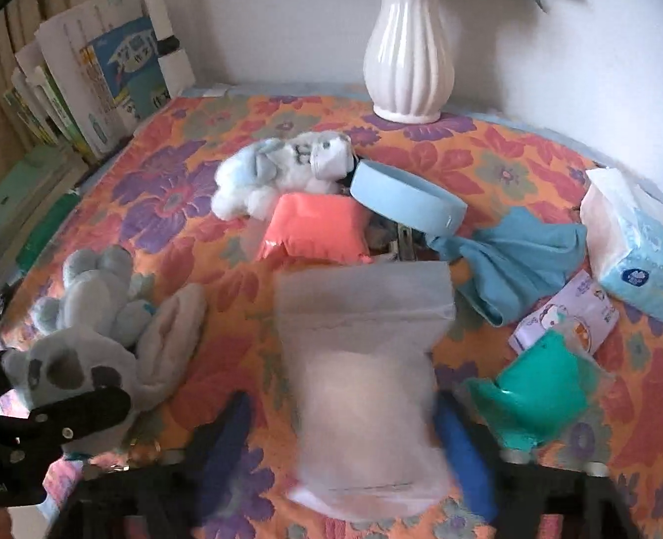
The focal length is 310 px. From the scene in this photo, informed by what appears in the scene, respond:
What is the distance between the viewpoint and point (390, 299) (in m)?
0.130

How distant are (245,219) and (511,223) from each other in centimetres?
17.7

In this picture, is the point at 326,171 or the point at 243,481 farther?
the point at 326,171

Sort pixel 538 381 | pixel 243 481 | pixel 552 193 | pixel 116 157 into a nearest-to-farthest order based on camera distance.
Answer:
pixel 538 381 < pixel 243 481 < pixel 552 193 < pixel 116 157

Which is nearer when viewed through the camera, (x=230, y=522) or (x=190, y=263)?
(x=230, y=522)

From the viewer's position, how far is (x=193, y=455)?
66mm

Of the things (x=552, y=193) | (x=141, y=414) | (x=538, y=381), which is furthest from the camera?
(x=552, y=193)

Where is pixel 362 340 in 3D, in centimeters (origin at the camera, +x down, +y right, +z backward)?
(2.7, 1.2, -11.4)

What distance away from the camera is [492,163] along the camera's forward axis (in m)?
0.234

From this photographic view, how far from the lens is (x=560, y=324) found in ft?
0.395

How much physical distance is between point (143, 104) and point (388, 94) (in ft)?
1.364

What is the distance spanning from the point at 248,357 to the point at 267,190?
10.4cm

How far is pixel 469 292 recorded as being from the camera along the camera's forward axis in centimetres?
15.6

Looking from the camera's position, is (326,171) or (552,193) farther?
(552,193)

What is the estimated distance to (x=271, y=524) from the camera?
95 millimetres

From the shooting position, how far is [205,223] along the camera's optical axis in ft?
0.701

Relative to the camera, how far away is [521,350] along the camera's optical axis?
0.415 ft

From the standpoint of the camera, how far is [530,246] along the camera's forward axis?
0.148 m

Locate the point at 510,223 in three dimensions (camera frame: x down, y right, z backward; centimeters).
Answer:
(-3.2, 11.0, -16.5)

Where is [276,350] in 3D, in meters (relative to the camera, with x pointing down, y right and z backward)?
(0.040, -0.028, -0.148)

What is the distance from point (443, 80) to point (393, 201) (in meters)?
0.191

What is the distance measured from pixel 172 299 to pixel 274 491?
0.119 m

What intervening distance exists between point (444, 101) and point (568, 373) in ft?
0.909
